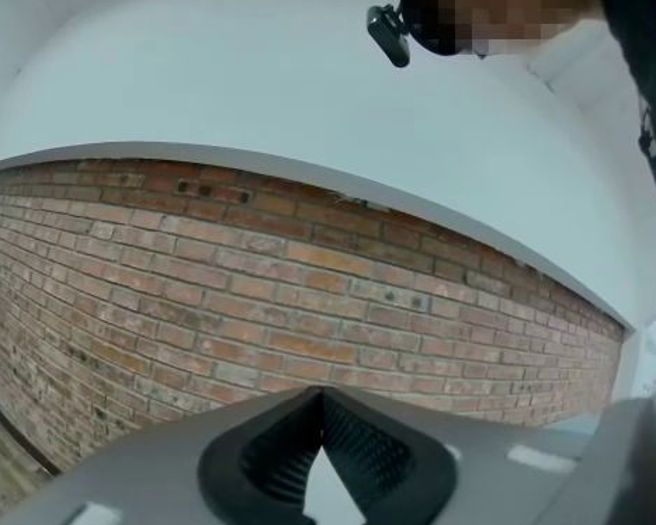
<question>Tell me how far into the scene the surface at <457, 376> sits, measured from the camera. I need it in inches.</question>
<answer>Approximately 21.2 inches.</answer>
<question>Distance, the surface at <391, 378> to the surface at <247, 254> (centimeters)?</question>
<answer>Approximately 49.9 centimeters.</answer>
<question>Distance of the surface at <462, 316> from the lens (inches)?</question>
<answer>Approximately 22.4 inches.</answer>
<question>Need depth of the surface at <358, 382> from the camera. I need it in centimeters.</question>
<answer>Approximately 49.5 centimeters.</answer>
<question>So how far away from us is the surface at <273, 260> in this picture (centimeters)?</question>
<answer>Approximately 51.7 centimeters.</answer>
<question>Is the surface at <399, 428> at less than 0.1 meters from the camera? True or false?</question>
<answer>True.</answer>
